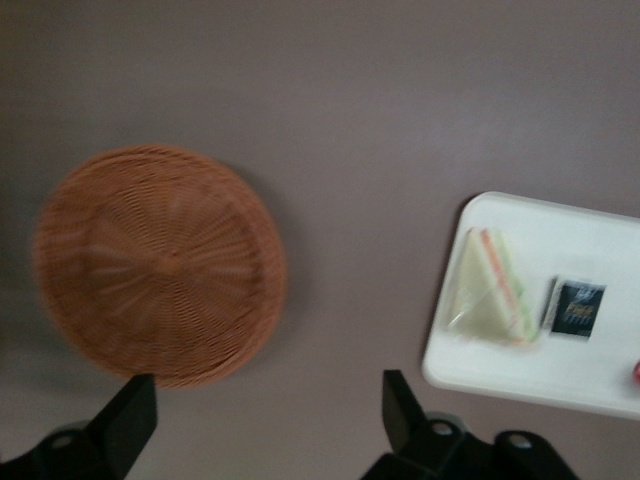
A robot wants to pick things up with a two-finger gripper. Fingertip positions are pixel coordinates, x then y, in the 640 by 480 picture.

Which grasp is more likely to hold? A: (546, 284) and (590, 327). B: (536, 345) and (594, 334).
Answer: A

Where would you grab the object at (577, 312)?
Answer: [[546, 282], [607, 288]]

